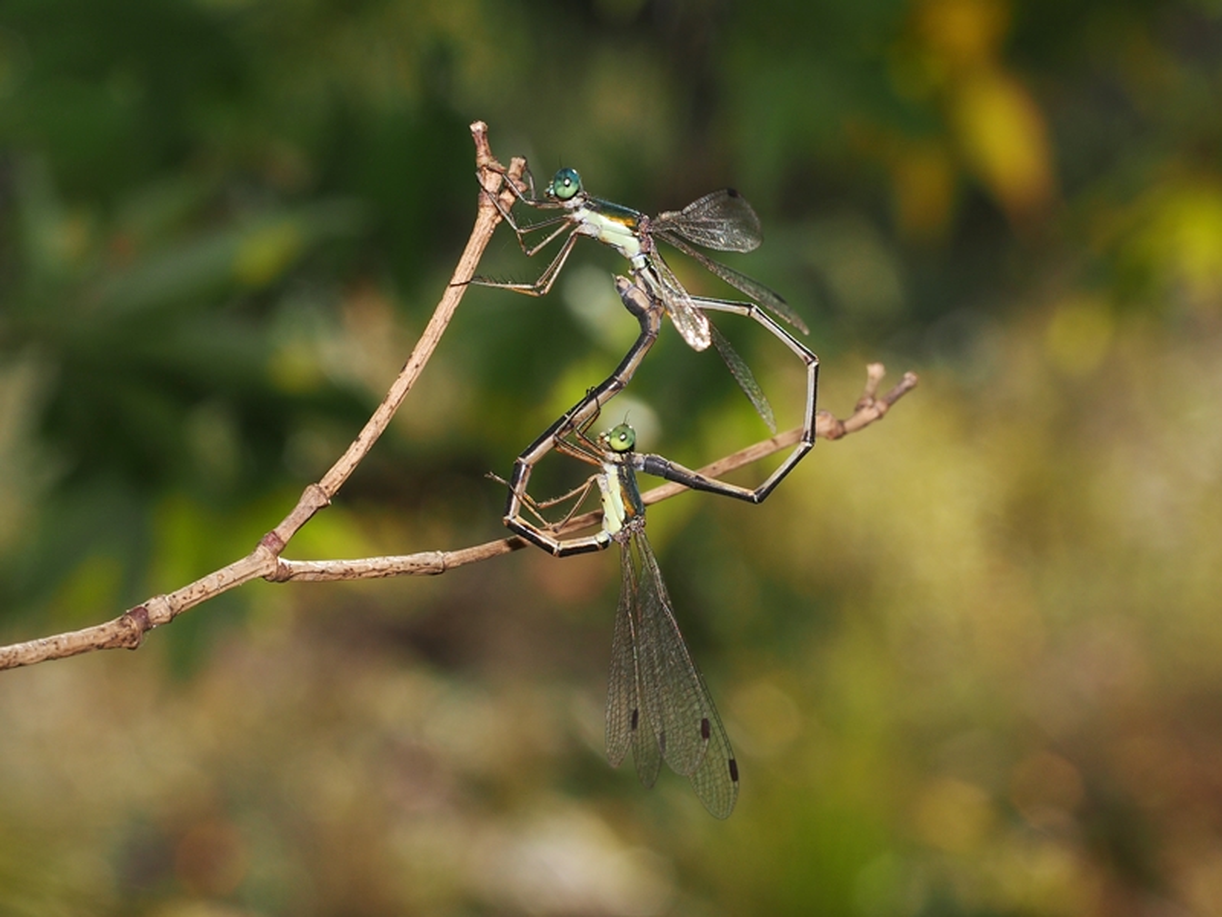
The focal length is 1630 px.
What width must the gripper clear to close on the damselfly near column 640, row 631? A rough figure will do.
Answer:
5 millimeters
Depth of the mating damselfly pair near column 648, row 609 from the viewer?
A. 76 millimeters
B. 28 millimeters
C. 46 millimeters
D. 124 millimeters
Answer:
D
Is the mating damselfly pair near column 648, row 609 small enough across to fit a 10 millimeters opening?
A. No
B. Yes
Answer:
A
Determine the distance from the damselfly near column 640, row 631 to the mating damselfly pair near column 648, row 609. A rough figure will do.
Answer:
2 millimeters
